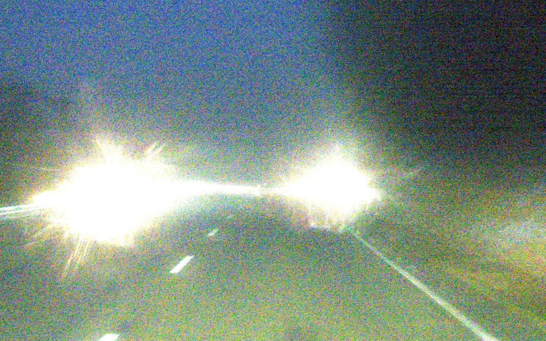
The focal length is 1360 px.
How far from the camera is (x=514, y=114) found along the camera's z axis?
42.0 metres

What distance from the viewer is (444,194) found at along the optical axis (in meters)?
40.1

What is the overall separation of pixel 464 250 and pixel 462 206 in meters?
10.4

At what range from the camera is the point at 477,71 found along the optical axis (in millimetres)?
45865

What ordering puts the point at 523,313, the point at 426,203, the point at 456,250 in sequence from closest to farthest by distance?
the point at 523,313, the point at 456,250, the point at 426,203

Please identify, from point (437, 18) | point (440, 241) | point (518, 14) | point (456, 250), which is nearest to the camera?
point (456, 250)

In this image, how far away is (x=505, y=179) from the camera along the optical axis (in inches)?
1283

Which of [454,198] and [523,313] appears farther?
[454,198]

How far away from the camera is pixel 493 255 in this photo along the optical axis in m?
22.0

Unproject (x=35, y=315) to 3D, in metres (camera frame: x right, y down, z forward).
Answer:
(-2.49, 1.50, 14.26)

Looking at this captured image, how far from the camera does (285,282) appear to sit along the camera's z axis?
18426mm

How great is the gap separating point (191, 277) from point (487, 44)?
27.5 metres

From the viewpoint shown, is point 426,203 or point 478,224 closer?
point 478,224

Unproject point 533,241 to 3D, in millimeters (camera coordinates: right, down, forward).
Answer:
(4018, 1089, 20905)

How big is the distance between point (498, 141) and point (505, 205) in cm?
1379

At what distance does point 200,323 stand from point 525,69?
1047 inches

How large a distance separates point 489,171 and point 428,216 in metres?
2.93

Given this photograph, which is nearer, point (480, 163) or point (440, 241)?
point (440, 241)

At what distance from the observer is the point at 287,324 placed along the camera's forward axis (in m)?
13.5

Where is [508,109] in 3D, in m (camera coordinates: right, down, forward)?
(6.89, -1.78, 39.83)

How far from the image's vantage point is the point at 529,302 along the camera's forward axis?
14.8 m

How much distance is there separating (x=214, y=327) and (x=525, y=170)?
19.8m

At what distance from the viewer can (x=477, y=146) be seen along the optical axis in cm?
4661
